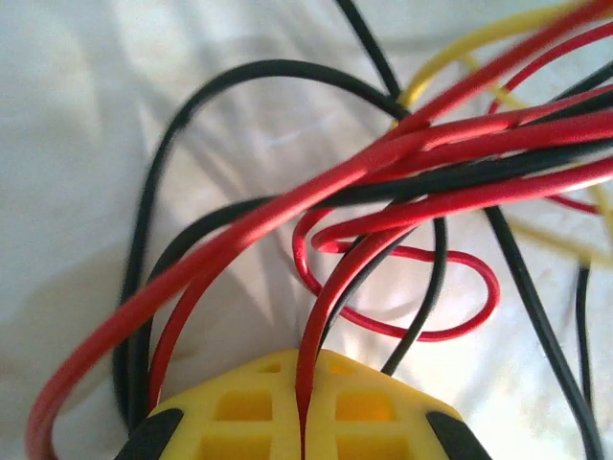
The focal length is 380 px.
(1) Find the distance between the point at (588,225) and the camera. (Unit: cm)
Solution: 15.5 centimetres
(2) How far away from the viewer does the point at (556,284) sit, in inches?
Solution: 5.8 inches
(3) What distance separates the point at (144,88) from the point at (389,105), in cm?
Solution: 6.1 centimetres
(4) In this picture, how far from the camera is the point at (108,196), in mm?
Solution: 75 millimetres
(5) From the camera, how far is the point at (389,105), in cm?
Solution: 10.1 centimetres
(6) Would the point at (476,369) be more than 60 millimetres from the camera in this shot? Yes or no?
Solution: yes
